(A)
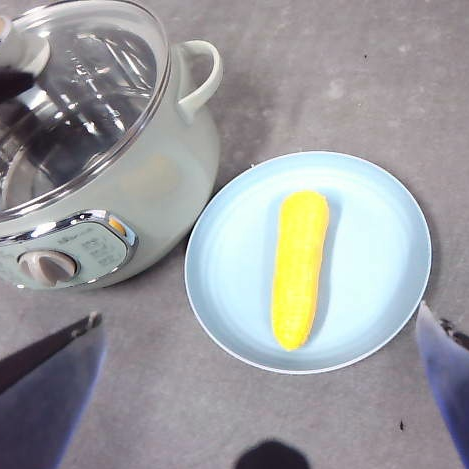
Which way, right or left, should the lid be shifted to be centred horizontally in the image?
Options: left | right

right

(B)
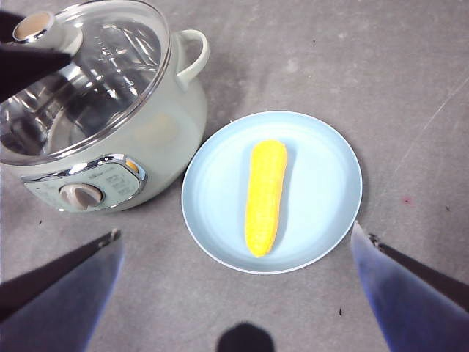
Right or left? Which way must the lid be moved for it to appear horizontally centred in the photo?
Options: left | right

right

